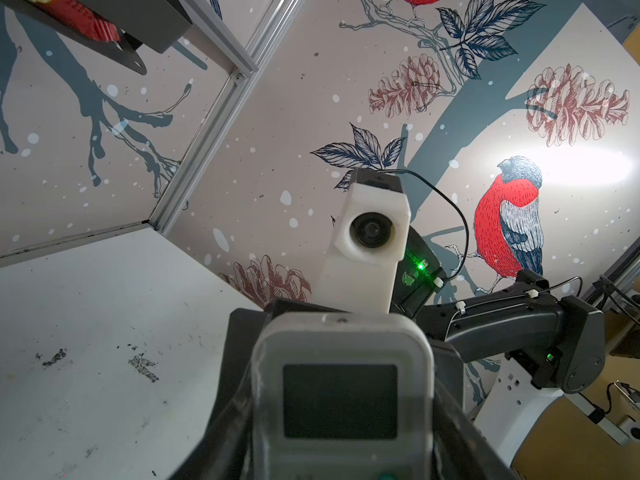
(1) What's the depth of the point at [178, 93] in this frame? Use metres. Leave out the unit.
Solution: 0.525
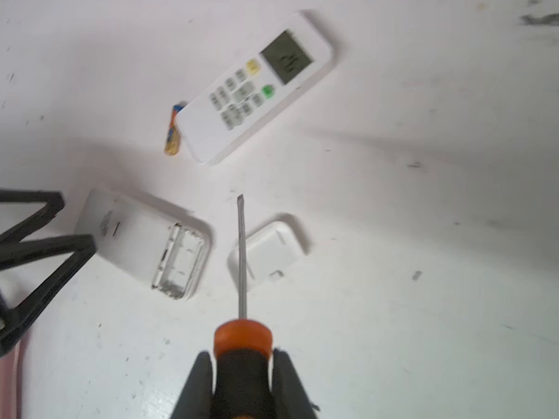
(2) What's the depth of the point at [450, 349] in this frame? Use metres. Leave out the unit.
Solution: 0.197
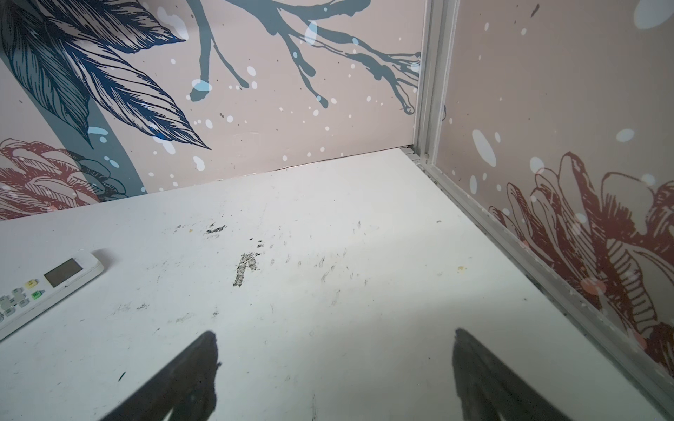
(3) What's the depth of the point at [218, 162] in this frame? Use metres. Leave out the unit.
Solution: 0.467
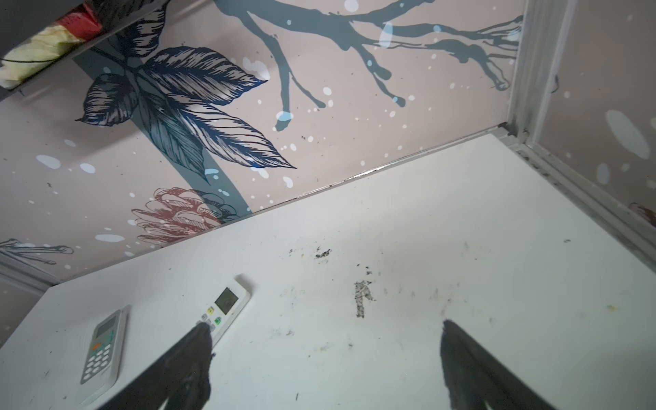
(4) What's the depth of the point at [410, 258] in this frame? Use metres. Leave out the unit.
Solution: 0.315
